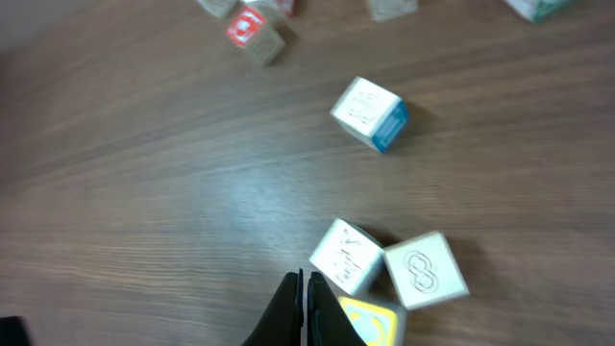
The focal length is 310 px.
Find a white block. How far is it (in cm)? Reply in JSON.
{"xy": [421, 264], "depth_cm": 15.1}
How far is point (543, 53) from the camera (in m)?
0.179
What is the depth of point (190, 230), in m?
0.260
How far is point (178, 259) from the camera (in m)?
0.258
